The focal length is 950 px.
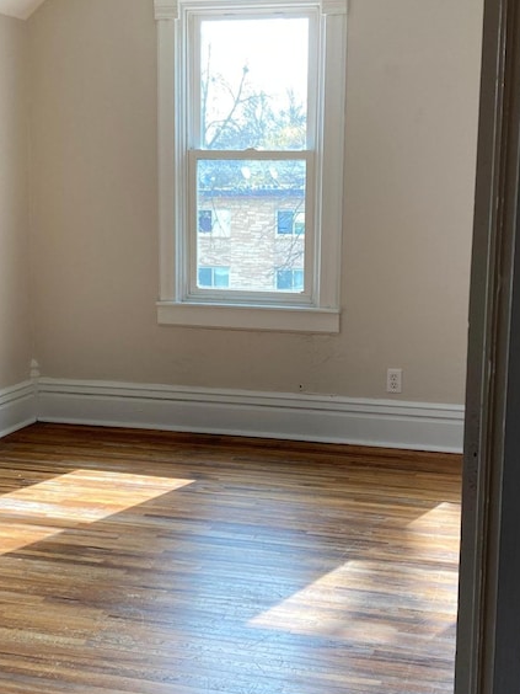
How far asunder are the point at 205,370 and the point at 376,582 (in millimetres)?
2199

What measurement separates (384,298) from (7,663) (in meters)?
2.86

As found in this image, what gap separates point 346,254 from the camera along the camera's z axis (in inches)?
193

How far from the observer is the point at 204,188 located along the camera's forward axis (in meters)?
5.09

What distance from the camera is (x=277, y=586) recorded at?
3215 mm

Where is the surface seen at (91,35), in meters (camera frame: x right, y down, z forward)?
(-0.90, -1.66, 5.08)

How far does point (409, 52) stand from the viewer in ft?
15.4

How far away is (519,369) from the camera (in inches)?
41.2

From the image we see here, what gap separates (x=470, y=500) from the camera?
117cm

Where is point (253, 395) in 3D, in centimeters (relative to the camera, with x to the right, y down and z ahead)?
(-3, 27, 516)

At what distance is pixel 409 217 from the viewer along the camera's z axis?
15.8 ft

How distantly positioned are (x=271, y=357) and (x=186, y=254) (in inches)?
28.8

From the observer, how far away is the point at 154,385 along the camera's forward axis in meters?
5.29

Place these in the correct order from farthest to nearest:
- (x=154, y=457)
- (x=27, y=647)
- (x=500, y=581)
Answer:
1. (x=154, y=457)
2. (x=27, y=647)
3. (x=500, y=581)

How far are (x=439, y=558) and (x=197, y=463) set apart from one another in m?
1.54

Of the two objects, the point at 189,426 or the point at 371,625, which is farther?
the point at 189,426

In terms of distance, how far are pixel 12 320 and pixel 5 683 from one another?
9.68ft

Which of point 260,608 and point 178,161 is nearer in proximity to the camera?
point 260,608

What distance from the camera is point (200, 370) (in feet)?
17.1

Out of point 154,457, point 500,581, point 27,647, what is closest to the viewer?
point 500,581

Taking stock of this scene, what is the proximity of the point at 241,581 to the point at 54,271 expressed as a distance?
8.74 feet

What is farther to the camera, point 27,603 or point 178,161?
point 178,161

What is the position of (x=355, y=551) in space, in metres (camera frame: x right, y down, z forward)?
(0.36, 0.77, 3.54)
